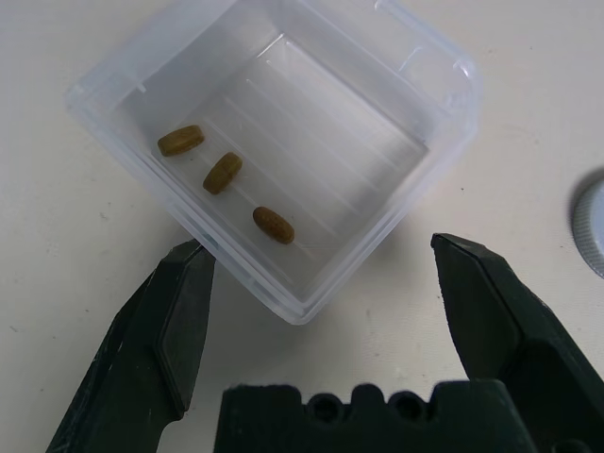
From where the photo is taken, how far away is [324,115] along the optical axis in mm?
164

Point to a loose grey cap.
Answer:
(591,226)

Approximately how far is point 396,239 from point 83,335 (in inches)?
5.15

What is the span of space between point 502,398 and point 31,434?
16.1cm

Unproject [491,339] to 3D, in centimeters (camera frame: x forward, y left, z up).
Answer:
(8.7, -4.6, -2.6)

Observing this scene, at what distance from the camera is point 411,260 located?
14.9 cm

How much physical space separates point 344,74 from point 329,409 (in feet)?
0.48

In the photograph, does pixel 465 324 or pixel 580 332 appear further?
pixel 580 332

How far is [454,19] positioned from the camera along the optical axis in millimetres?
176

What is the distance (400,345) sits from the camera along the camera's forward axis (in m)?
0.14

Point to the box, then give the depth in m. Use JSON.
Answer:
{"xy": [302, 151], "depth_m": 0.160}

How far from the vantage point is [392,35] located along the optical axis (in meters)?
0.17

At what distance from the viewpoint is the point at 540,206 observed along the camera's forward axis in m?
0.15

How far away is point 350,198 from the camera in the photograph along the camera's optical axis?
15.4 cm

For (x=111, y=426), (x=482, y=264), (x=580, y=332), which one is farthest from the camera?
(x=580, y=332)

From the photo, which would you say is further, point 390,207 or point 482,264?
point 390,207

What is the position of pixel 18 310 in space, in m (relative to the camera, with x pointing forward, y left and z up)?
(0.150, 0.113, -0.034)

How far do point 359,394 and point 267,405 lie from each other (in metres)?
0.02

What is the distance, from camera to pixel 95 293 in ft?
0.49
